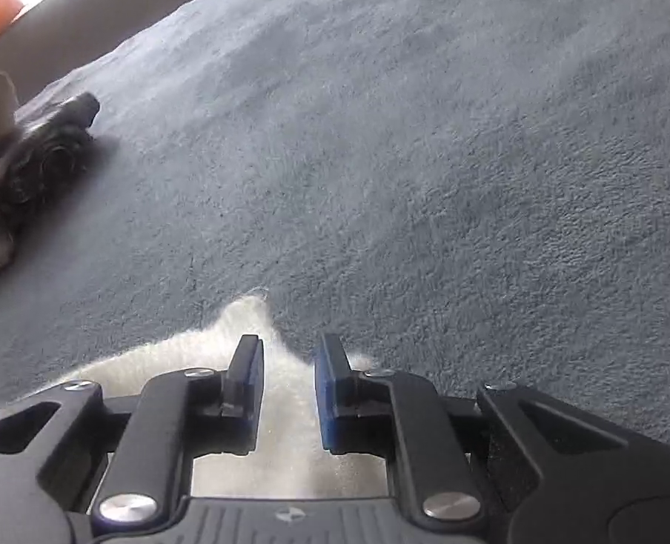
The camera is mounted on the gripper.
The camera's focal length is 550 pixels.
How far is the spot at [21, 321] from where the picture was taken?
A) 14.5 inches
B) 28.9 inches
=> A
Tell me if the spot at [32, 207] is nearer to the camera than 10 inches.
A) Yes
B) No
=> B
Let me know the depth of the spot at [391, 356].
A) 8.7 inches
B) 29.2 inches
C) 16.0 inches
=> A
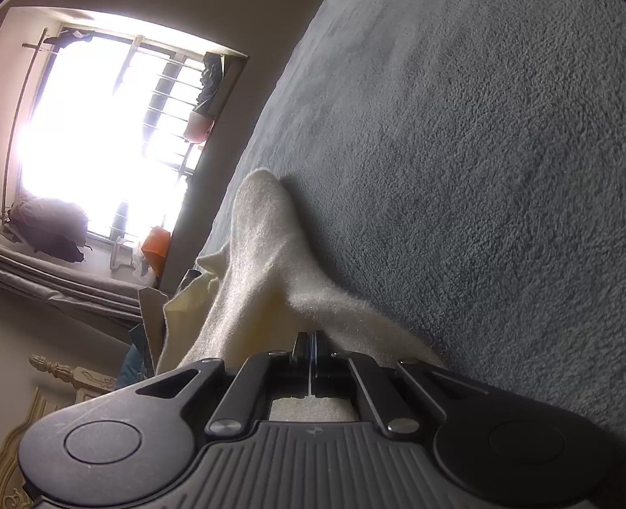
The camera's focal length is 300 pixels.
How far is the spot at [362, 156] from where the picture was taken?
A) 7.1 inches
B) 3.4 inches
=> A
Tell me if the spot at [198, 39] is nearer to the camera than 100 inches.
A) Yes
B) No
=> A
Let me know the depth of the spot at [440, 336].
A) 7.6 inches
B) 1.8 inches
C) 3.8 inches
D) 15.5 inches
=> C
